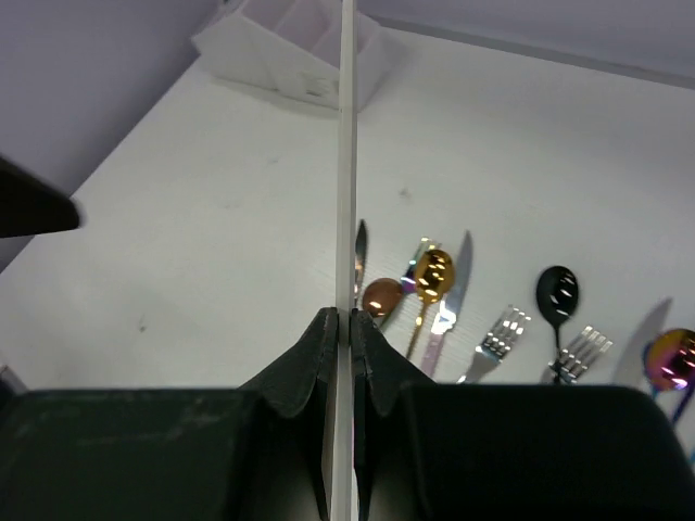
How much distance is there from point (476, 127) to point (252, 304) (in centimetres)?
34.5

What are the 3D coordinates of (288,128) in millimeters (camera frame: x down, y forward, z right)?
(-185, 607, -79)

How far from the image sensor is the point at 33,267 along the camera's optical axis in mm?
612

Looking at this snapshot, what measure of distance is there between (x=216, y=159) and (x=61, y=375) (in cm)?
34.3

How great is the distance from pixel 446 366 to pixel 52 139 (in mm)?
651

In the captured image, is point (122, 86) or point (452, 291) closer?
point (452, 291)

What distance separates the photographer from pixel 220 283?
516 mm

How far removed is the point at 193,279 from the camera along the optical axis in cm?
52.9

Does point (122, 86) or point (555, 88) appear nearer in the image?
point (555, 88)

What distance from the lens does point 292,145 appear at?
0.590 m

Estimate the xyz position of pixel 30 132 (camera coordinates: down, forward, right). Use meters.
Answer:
(-0.183, 0.614, -0.454)

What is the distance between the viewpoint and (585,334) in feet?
1.275

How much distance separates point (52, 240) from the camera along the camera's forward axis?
24.72 inches

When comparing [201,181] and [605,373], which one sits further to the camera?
[201,181]

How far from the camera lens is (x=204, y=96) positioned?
2.270ft

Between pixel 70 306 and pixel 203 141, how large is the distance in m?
0.294

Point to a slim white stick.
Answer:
(348, 130)

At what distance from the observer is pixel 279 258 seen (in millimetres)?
511
